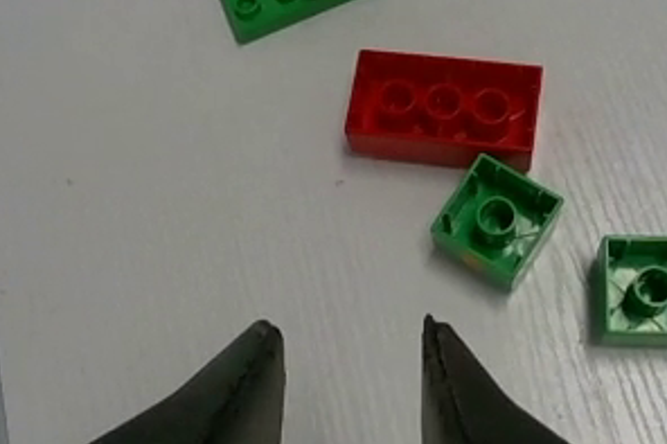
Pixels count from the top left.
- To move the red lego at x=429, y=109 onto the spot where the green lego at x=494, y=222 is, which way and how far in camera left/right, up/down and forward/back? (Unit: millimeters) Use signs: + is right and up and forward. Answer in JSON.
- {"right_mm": 22, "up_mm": -38, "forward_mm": -3}
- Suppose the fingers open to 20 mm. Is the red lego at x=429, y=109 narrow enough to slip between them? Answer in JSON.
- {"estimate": false}
